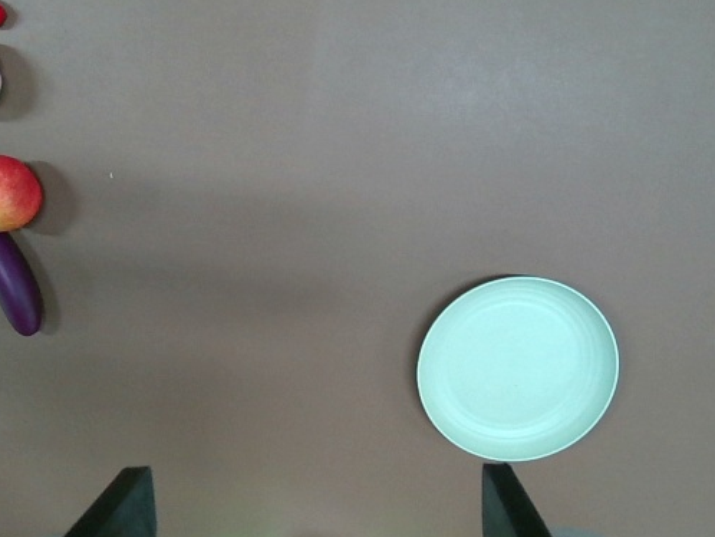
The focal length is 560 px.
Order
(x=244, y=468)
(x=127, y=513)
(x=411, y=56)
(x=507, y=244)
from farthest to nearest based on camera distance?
1. (x=244, y=468)
2. (x=507, y=244)
3. (x=411, y=56)
4. (x=127, y=513)

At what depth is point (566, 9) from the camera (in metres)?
0.550

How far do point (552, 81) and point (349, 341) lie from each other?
35.4cm

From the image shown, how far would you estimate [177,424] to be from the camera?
684 mm

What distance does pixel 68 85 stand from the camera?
593 millimetres

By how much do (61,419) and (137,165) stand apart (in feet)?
1.117

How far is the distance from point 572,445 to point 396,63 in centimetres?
48.5

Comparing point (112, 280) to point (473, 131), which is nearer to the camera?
point (473, 131)

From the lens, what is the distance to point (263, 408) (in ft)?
2.207

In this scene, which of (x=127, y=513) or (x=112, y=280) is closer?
(x=127, y=513)

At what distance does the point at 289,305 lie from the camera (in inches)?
25.18

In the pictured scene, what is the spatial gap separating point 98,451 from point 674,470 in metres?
0.714

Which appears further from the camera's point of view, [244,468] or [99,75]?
[244,468]

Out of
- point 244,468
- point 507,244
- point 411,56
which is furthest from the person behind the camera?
point 244,468

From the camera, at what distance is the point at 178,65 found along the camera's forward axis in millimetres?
581

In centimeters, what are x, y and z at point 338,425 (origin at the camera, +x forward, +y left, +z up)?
(67.4, 2.4, -19.1)

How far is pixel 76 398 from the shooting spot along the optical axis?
68.3 cm

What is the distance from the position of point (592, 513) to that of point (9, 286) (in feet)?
2.429

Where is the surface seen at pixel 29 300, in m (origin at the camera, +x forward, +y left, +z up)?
(0.624, 0.373, -0.037)

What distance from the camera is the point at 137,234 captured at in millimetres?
628

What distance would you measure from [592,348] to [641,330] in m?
0.059

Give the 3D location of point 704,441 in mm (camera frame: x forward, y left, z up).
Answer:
(655, -412, -206)

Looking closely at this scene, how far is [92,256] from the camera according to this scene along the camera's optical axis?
2.091ft
